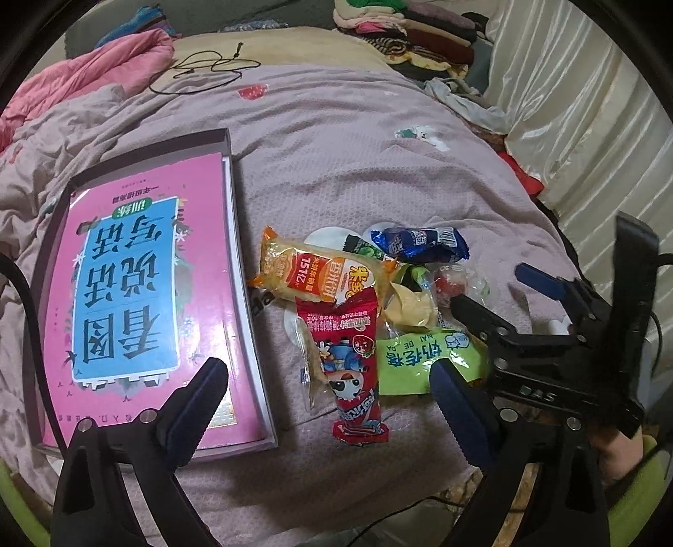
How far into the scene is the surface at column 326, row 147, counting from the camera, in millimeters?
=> Looks like 282 millimeters.
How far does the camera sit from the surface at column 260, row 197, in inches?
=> That's 9.0 inches.
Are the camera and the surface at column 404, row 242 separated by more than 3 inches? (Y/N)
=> Y
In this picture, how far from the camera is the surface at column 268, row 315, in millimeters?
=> Depth: 188 millimeters.
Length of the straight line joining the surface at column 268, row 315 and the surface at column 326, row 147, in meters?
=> The distance is about 0.215 meters.
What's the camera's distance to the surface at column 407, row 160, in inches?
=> It's about 10.6 inches away.
